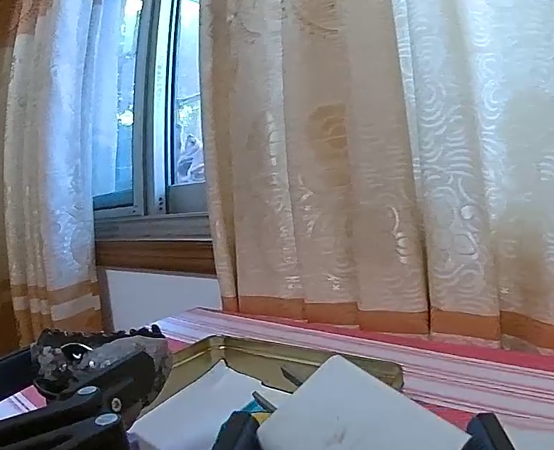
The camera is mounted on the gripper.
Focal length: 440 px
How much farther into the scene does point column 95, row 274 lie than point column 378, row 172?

Approximately 18.2 inches.

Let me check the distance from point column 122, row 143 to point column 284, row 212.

Approximately 23.8 inches.

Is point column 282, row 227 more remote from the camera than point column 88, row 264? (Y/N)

N.

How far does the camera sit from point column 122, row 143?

Approximately 40.1 inches.

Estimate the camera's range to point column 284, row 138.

Approximately 22.9 inches.

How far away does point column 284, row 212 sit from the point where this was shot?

Approximately 23.5 inches.

